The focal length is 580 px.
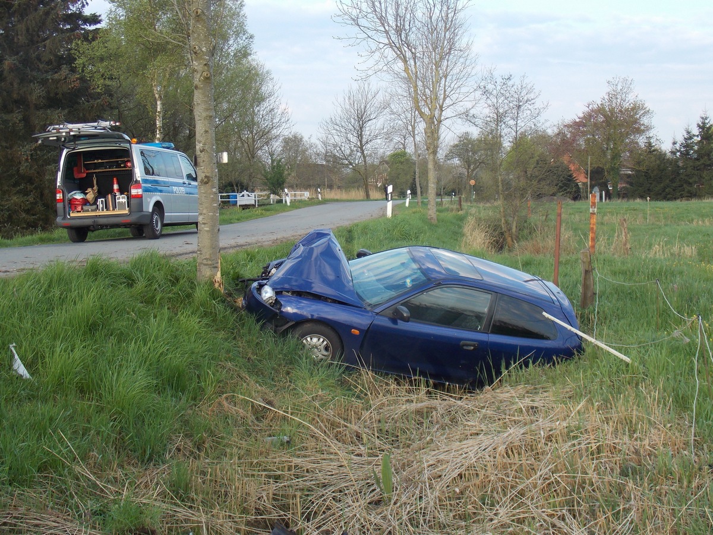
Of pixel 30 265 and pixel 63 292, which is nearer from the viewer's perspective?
pixel 63 292

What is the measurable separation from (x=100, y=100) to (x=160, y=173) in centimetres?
1451

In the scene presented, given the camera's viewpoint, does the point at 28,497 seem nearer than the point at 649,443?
Yes

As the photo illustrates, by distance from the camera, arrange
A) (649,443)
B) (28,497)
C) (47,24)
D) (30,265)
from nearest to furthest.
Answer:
(28,497), (649,443), (30,265), (47,24)

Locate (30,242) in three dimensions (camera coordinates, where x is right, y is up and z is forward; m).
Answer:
(-6.94, 0.52, 12.25)

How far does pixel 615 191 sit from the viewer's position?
53219 millimetres

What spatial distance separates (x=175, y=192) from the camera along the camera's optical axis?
13.5 m

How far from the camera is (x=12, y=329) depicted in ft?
15.4

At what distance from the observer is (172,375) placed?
4.82 m

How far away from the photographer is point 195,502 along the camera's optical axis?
340cm

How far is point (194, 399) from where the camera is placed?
470 centimetres

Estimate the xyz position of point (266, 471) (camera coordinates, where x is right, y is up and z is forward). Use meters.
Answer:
(-0.59, -1.33, 3.77)

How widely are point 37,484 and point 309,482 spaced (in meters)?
1.59

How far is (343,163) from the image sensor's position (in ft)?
187

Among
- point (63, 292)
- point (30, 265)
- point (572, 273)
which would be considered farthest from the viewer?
point (572, 273)

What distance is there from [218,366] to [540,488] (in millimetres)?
3007

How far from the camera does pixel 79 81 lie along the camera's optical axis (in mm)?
24547

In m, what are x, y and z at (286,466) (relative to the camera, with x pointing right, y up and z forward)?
(-0.46, -1.32, 3.82)

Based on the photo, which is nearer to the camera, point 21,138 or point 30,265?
point 30,265

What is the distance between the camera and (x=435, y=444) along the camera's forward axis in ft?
13.6

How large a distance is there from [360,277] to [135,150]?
738 centimetres

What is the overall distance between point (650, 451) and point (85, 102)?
2648cm

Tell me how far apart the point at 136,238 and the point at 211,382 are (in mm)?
8799
